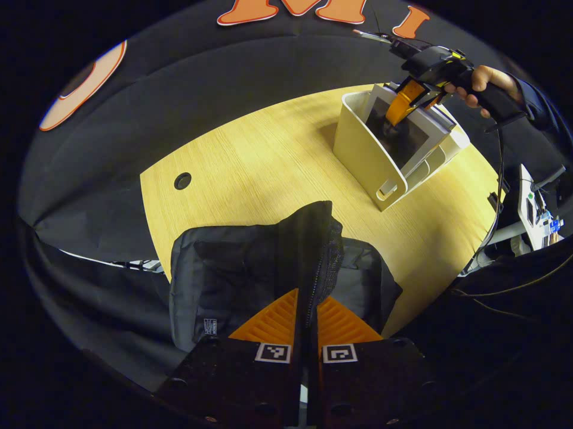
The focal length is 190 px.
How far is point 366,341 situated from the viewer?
6.7cm

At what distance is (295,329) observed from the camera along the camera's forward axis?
0.084 m

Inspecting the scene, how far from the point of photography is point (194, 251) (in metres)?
0.338

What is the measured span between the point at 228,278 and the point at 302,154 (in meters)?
0.384

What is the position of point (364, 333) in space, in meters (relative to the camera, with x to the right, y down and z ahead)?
(0.039, 0.070, 0.074)

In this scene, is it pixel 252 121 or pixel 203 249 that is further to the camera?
pixel 252 121

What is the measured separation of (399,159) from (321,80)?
17.94 inches

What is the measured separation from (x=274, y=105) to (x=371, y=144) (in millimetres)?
417

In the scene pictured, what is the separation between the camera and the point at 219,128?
53.4 cm

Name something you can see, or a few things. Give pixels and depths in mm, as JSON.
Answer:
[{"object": "light wooden table", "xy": [255, 167], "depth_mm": 474}, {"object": "black fabric schoolbag", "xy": [231, 274], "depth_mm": 333}]

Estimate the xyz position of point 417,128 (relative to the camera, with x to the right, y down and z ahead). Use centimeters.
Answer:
(18.9, -14.8, 20.6)

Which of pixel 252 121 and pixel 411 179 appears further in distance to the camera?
pixel 252 121

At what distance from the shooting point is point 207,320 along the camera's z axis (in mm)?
274

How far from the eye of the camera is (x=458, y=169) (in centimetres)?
45.0

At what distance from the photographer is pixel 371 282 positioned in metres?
0.315

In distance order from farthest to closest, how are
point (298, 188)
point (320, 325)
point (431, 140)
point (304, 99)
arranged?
point (304, 99), point (298, 188), point (431, 140), point (320, 325)

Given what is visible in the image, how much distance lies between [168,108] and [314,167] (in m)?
0.424

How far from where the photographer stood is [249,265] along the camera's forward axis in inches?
13.17
